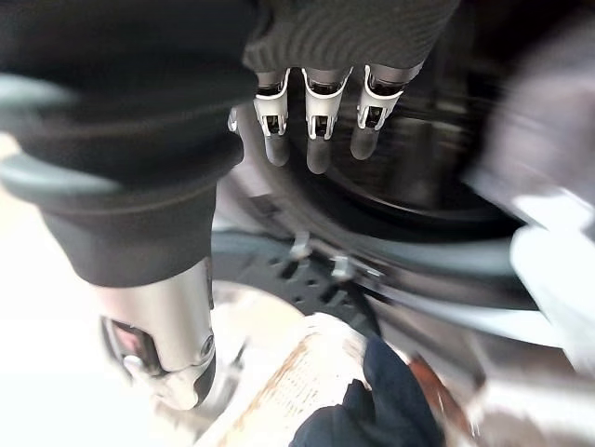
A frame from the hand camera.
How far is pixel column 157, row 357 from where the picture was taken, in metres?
about 0.087 m

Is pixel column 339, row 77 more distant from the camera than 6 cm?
yes

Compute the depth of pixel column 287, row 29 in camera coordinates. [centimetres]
about 6.6 cm

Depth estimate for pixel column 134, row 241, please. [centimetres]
about 6.6 cm

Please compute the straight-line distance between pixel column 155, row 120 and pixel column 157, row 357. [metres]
about 0.067 m

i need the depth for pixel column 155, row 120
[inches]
about 2.0 in

